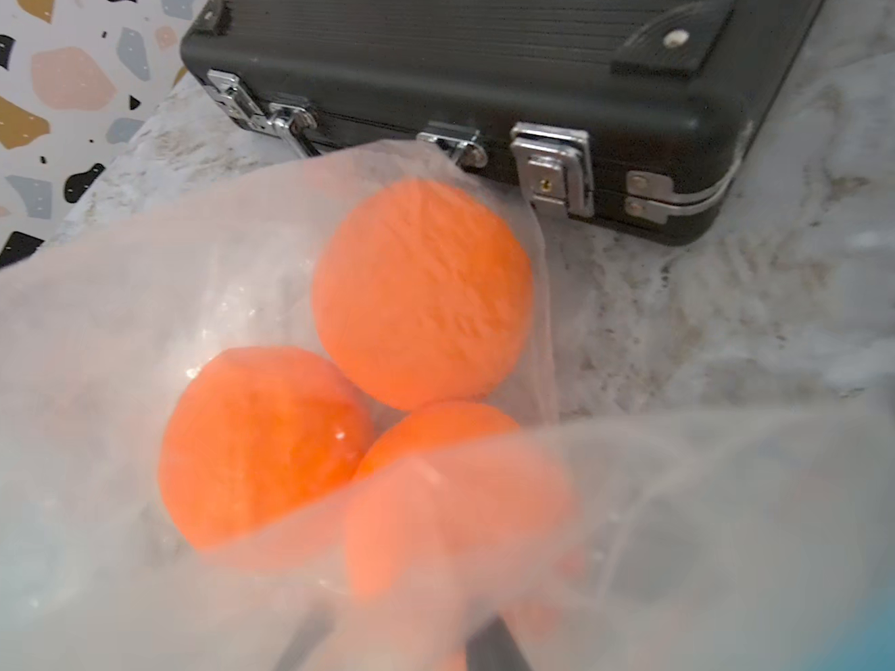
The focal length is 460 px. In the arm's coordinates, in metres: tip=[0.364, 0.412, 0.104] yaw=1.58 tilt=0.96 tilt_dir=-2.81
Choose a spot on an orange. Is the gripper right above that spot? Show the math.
Orange: pixel (449, 317)
Going straight down, the gripper lands at: (496, 609)
Error right in the picture ≈ 0.004 m
Error up in the picture ≈ 0.081 m
Picture right, in the arm's axes = (cos(yaw), sin(yaw)) = (cos(1.58), sin(1.58)) = (-0.009, 1.000)
Picture up, in the arm's axes = (-sin(yaw), cos(yaw)) = (-1.000, -0.009)
Move = error right · picture right + error up · picture up = 0.004 · (-0.009, 1.000) + 0.081 · (-1.000, -0.009) = (-0.081, 0.003) m
New position = tip + move = (0.364, 0.412) + (-0.081, 0.003) = (0.283, 0.415) m
Length of the move = √((-0.081)² + 0.003²) = 0.081 m
Lined up (within 0.02 m)? 0.081 ≥ 0.02, so no
